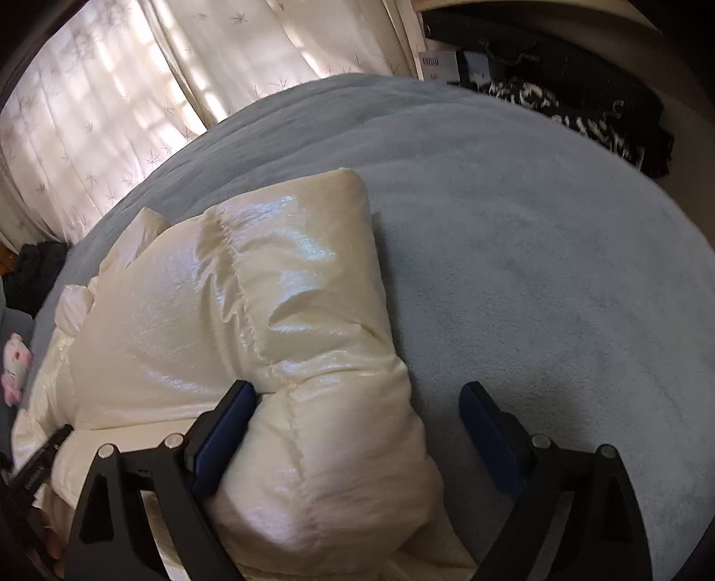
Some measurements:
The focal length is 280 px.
Operator: Camera-to-bed at (536, 250) range? Use cm.
Robot: 13.1cm
Operator: Judge whether point (140, 298) lies more than 21cm away from the camera.
Robot: no
Operator: Along the viewing direction, how far away is point (511, 115)? Use cm.
Robot: 25.6cm
Operator: What's the range from the camera to point (211, 181)? Use cm.
Robot: 36.0cm
Operator: Am I right that point (184, 328) is closer to the camera than point (491, 413), or not?
Robot: no
